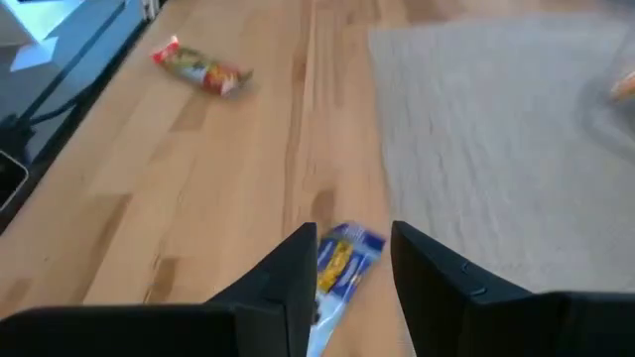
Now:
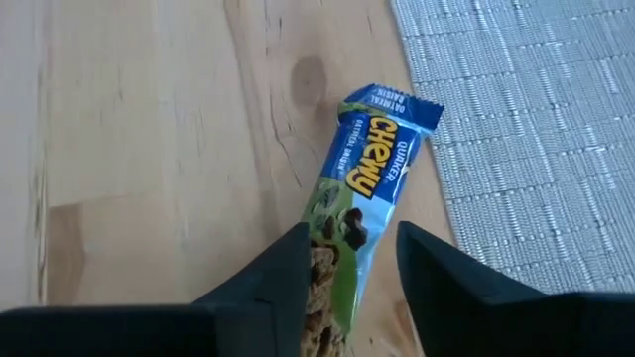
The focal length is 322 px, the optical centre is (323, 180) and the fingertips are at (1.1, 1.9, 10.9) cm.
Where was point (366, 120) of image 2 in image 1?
[334, 244]
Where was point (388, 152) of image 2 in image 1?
[343, 265]
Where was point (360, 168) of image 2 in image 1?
[325, 271]
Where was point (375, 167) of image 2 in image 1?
[334, 272]
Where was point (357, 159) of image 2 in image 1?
[325, 265]
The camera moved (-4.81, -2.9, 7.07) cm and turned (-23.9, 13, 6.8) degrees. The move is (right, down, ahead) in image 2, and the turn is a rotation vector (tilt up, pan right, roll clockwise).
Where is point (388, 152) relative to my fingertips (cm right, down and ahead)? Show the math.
In image 1: (343, 265)
Lens distortion: small
Without the rotation = (343, 265) rotated by (23.9, -13, -6.8) degrees = (271, 130)
Parallax in x = 271 − 388 = -117 px
Pixels from centre = 271 − 323 = -52 px
Depth = (focal length × move right − pixels from centre × move ahead) ÷ parallax = (322 × (-4.81) − (-52) × 7.07) ÷ (-117) = (-1548.82 − (-367.64)) ÷ (-117) = -1181.18 ÷ (-117) = 10.1 cm
Right of the camera = (x − centre x) × depth ÷ focal length = (388 − 323) × 10.1 ÷ 322 = 2.0 cm
Down from the camera = (y − centre y) × depth ÷ focal length = (152 − 180) × 10.1 ÷ 322 = -0.9 cm
From the fingertips = (right, down, depth) − fingertips = (2.0, -0.9, 10.1) − (1.1, 1.9, 10.9) = (0.9, -2.8, -0.8) cm
Between the fingers? no
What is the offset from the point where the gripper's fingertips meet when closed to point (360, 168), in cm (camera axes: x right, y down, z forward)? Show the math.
In image 1: (325, 271)
Lens distortion: small
Without the rotation = (325, 271) rotated by (23.9, -13, -6.8) degrees = (254, 138)
Parallax in x = 254 − 360 = -106 px
Pixels from centre = 254 − 323 = -69 px
Depth = (focal length × move right − pixels from centre × move ahead) ÷ parallax = (322 × (-4.81) − (-69) × 7.07) ÷ (-106) = (-1548.82 − (-487.83)) ÷ (-106) = -1060.99 ÷ (-106) = 10.0 cm
Right of the camera = (x − centre x) × depth ÷ focal length = (360 − 323) × 10.0 ÷ 322 = 1.1 cm
Down from the camera = (y − centre y) × depth ÷ focal length = (168 − 180) × 10.0 ÷ 322 = -0.4 cm
From the fingertips = (right, down, depth) − fingertips = (1.1, -0.4, 10.0) − (1.1, 1.9, 10.9) = (0.0, -2.3, -0.9) cm
Between the fingers? no
